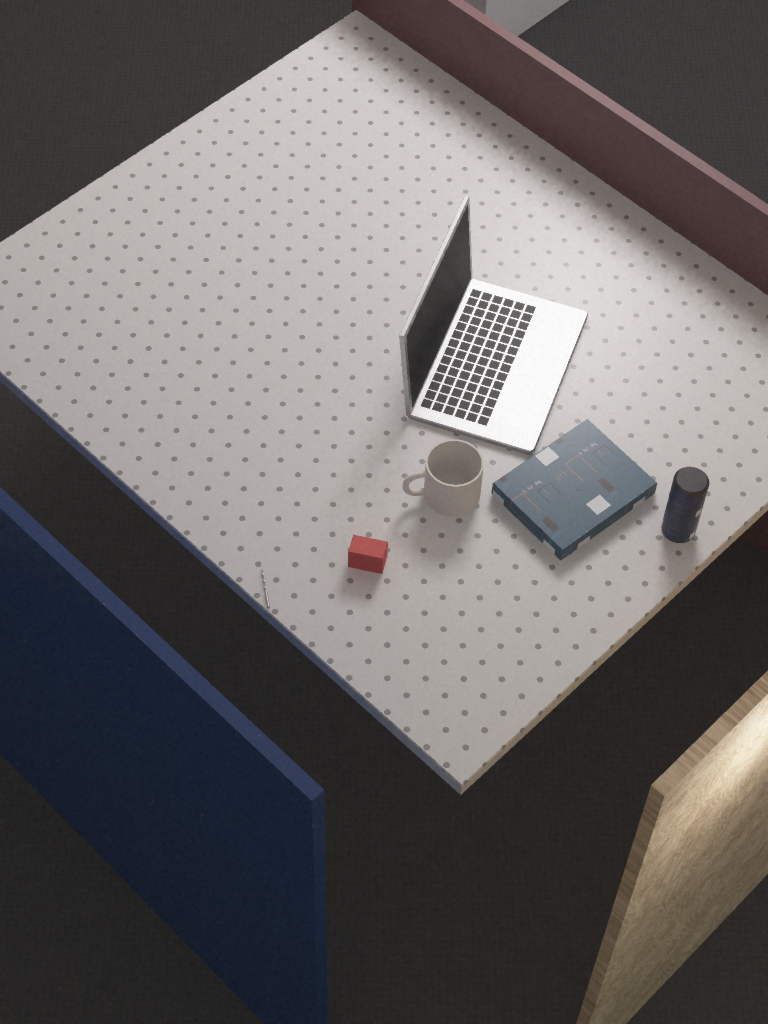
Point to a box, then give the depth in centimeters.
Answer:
(574,489), 284.8 centimeters

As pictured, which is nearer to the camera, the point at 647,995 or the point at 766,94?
the point at 647,995

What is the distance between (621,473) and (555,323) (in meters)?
0.33

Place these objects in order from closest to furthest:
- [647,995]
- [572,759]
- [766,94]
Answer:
[647,995]
[572,759]
[766,94]

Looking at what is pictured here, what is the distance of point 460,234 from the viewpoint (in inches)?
116.57

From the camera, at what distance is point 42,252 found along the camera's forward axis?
3.14 meters

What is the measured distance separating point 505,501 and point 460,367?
271mm

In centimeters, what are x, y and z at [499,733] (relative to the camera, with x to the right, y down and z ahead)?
(16.4, 31.5, 264.2)

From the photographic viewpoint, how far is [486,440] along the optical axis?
9.599ft

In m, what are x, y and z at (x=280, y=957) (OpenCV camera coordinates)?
(-0.150, 0.646, 2.697)

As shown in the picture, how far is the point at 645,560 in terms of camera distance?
281.3cm

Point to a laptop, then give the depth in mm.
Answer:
[483, 351], 3019 mm

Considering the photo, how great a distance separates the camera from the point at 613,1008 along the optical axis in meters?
2.85

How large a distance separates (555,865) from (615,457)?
77.2 cm

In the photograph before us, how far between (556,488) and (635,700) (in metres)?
0.70

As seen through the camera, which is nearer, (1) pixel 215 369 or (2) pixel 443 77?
(1) pixel 215 369

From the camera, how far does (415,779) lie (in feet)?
10.83

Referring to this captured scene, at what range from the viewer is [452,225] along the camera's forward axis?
2922 mm

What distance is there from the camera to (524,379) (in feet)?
9.81
